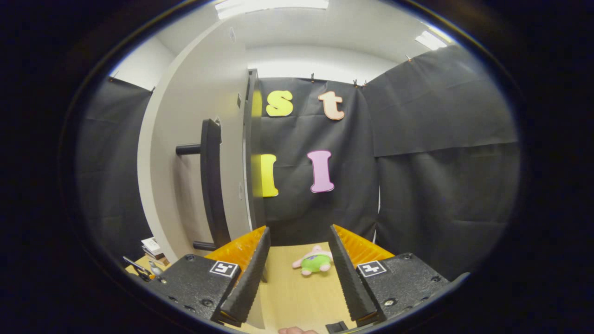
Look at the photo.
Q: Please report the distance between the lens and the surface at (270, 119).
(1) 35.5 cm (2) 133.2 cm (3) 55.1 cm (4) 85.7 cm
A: (4) 85.7 cm
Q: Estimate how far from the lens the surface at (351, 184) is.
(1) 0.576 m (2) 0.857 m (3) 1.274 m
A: (2) 0.857 m
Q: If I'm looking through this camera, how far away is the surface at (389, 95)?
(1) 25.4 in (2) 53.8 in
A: (1) 25.4 in
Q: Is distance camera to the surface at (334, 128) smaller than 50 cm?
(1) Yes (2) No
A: (2) No
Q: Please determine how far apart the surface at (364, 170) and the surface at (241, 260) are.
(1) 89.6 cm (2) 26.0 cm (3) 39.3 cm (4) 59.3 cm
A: (1) 89.6 cm
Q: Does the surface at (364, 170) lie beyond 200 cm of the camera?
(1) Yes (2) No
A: (2) No
